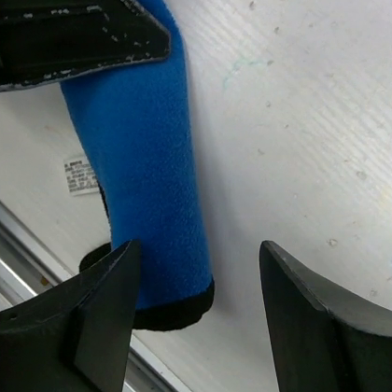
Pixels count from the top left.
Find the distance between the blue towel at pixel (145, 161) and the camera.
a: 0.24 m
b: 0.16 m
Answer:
b: 0.16 m
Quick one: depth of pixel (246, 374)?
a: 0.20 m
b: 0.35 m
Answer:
a: 0.20 m
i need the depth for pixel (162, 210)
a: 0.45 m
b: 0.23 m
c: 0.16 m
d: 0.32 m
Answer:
c: 0.16 m
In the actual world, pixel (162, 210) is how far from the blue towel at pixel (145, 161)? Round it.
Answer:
0.02 m
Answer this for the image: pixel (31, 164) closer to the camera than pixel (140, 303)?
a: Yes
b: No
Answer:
b: No
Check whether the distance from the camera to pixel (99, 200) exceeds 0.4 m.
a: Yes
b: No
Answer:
b: No
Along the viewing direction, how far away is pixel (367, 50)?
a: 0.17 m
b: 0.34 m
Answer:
a: 0.17 m
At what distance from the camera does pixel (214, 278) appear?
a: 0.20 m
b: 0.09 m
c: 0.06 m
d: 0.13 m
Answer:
a: 0.20 m
